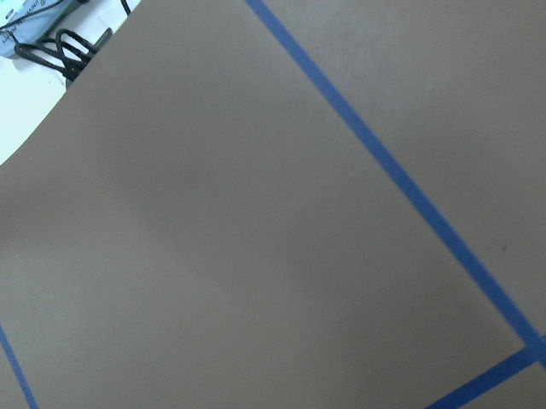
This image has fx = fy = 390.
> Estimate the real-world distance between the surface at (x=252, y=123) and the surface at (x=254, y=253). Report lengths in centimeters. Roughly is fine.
10 centimeters.
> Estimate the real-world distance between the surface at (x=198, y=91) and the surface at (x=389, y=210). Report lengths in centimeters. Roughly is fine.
18 centimeters.
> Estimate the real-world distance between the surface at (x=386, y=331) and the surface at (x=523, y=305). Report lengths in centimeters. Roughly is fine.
8 centimeters.
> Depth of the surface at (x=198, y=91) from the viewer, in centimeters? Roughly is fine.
33 centimeters.
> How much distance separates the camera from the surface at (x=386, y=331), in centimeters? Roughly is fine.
27 centimeters.
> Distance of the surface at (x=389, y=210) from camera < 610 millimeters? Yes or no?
Yes.
